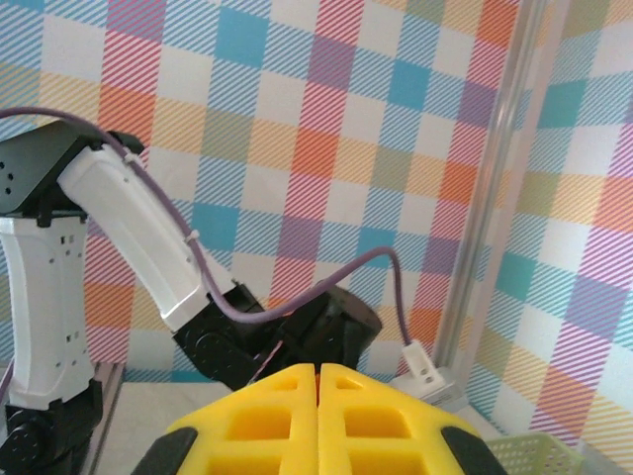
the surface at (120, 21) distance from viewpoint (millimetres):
638
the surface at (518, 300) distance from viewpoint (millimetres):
792
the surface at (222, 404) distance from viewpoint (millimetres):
72
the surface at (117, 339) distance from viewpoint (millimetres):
738
